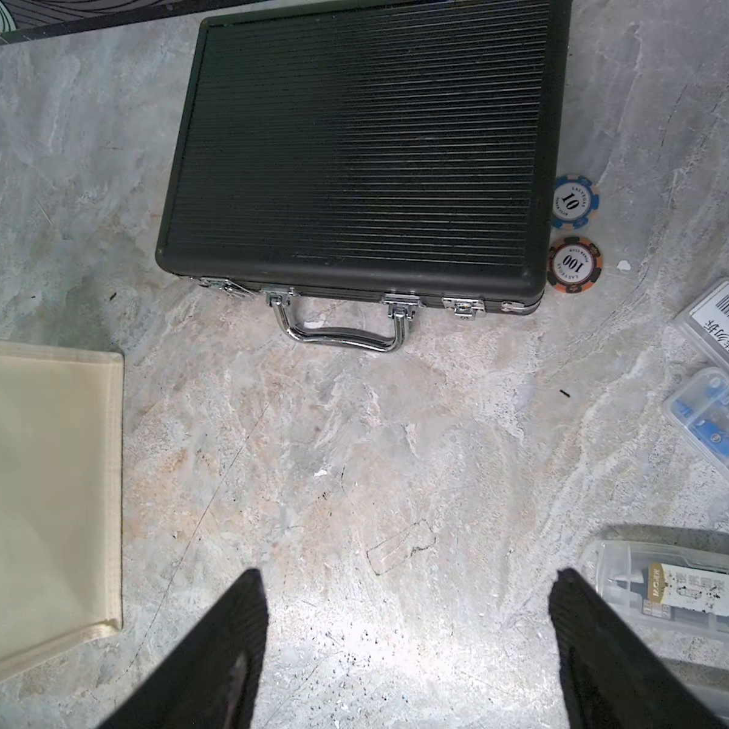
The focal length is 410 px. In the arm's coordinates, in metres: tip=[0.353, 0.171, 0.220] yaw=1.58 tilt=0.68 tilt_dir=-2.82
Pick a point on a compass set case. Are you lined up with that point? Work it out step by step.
Compass set case: at (717, 593)
Going straight down, the gripper lands at: (472, 489)
Offset right in the picture ≈ 0.150 m
Offset up in the picture ≈ -0.054 m
Picture right, in the arm's axes = (cos(yaw), sin(yaw)) = (cos(1.58), sin(1.58)) = (-0.009, 1.000)
Picture up, in the arm's axes = (-sin(yaw), cos(yaw)) = (-1.000, -0.009)
Move = offset right * picture right + offset up * picture up = 0.150 * (-0.009, 1.000) + (-0.054) * (-1.000, -0.009) = (0.053, 0.150) m
Goal = tip + move = (0.353, 0.171) + (0.053, 0.150) = (0.406, 0.321) m
Distance to move = sqrt(0.053^2 + 0.150^2) = 0.159 m
Lined up (within 0.02 m)? 0.159 >= 0.02, so no
